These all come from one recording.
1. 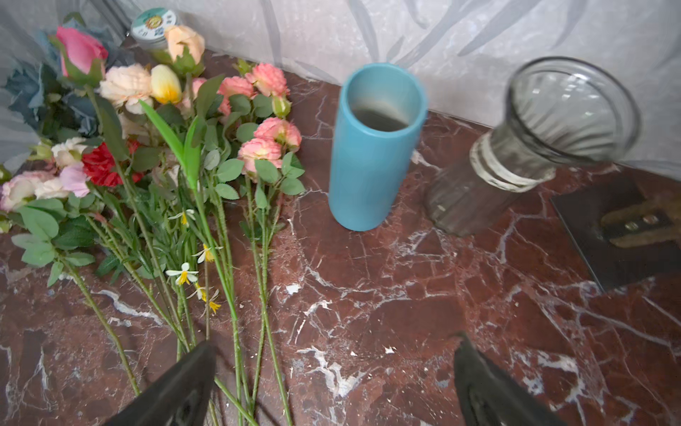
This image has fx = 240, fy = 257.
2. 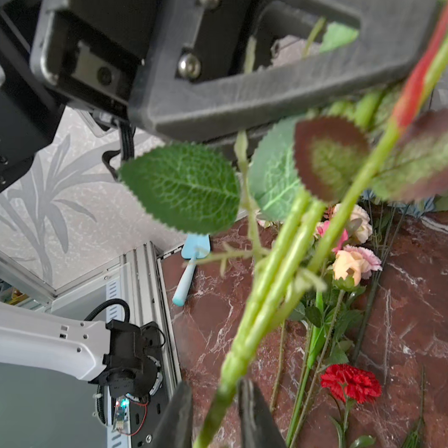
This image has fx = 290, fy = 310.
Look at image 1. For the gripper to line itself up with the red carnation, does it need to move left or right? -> Left
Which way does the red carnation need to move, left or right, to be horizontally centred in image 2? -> Left
